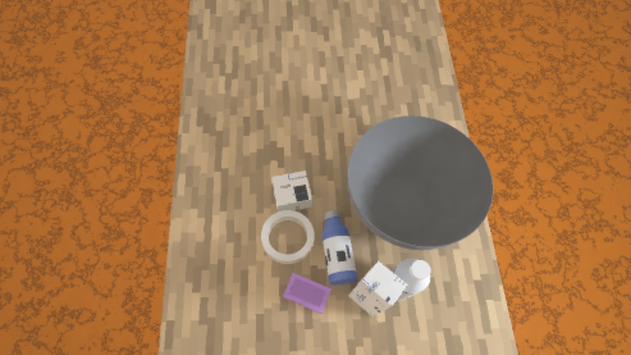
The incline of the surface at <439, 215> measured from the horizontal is 45 deg.
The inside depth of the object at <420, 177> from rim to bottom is 12.0 cm.
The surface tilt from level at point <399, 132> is 70 deg.
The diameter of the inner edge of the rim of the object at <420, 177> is 25.2 cm.
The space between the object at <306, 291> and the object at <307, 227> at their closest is 2.1 cm.
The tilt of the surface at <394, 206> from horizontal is 0 deg.
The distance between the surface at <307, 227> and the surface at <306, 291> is 12.1 cm.
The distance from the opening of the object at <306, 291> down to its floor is 0.8 cm.
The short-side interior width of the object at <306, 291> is 3.1 cm.
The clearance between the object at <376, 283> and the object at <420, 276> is 0.8 cm.
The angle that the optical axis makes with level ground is 64 deg.
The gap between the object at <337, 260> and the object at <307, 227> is 1.5 cm.
